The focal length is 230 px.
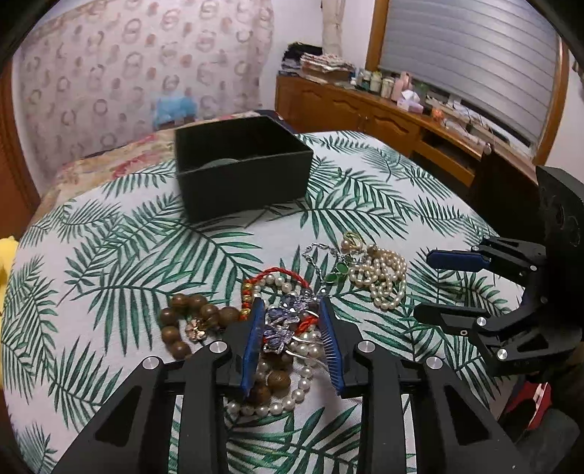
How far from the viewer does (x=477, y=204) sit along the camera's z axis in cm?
58.7

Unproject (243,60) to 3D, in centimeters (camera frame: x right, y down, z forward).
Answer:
(-42.8, -156.8, 152.8)

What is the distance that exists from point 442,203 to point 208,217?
12.49 inches

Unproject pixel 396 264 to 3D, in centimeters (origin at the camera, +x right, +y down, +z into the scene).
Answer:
(9.3, 2.4, 18.6)

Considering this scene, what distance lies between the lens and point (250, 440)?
0.09 m

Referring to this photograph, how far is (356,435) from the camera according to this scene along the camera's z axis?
9.5 centimetres

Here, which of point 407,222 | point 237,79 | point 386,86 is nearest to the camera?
point 407,222

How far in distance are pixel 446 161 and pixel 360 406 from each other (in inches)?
47.75

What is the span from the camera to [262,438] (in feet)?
0.30

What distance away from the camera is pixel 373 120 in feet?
4.01

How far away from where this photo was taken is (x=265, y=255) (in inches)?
7.39

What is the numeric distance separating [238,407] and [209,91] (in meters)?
2.15

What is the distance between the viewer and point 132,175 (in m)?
0.26

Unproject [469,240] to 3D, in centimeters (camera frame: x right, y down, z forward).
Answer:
(23.5, 0.2, 23.5)

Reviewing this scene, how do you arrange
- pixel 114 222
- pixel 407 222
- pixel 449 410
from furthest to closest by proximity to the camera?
pixel 407 222
pixel 114 222
pixel 449 410

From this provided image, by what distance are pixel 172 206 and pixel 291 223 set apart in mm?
129

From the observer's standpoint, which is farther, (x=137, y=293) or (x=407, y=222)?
(x=407, y=222)

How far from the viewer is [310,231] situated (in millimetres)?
212

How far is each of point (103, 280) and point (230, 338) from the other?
0.15 m

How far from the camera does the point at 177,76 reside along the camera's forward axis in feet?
4.49

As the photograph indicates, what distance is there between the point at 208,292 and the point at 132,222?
127mm

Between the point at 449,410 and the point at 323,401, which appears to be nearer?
the point at 449,410

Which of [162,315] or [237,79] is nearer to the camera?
[162,315]
